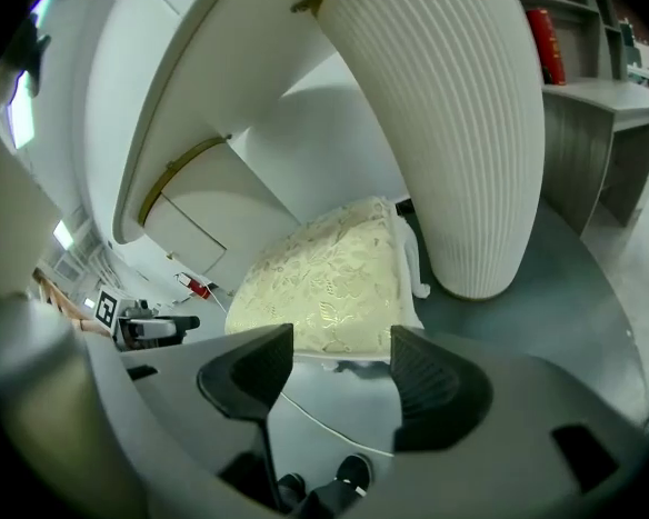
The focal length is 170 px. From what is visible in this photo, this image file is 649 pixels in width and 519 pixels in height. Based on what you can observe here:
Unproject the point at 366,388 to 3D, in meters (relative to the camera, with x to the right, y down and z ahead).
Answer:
(0.122, 0.399, 0.443)

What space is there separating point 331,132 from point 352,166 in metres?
0.174

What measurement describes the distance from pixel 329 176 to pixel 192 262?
63.3 cm

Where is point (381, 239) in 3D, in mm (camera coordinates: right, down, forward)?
(68, -23, 191)

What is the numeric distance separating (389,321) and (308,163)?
714mm

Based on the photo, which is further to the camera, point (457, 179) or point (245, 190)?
point (245, 190)

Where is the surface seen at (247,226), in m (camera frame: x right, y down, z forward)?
(-0.223, -0.093, 0.455)

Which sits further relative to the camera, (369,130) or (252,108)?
(369,130)

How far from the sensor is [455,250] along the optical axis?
0.938 feet

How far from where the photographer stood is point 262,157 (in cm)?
61.5

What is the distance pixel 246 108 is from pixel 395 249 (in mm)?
552

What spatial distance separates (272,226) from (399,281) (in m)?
0.451

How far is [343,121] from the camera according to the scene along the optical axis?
0.517 meters

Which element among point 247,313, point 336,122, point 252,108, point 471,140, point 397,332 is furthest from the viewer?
point 336,122

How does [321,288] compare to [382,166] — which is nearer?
[321,288]

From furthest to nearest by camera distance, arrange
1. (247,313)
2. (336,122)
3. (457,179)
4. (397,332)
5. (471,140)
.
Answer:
(336,122), (247,313), (457,179), (471,140), (397,332)

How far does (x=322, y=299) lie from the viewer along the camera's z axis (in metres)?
0.183

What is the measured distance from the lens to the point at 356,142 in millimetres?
586

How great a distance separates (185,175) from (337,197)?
25.23 inches

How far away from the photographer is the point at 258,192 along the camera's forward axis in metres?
0.477

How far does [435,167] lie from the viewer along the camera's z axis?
0.188 m

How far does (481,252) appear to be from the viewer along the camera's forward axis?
0.802 feet

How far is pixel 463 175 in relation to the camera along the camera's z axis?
0.541ft
